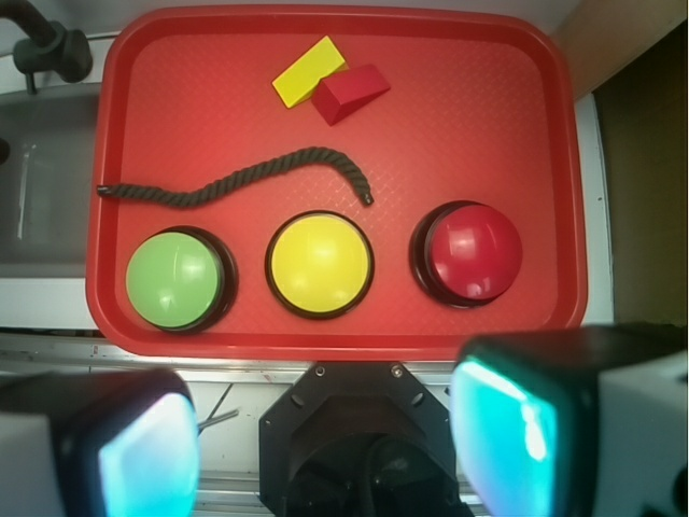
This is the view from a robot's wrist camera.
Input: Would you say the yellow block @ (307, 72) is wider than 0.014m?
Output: yes
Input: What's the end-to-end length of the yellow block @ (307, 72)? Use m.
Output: 0.06m
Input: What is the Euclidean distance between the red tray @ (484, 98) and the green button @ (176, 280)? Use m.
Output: 0.31m
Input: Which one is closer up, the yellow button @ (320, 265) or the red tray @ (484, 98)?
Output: the yellow button
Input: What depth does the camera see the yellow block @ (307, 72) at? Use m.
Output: 0.29m
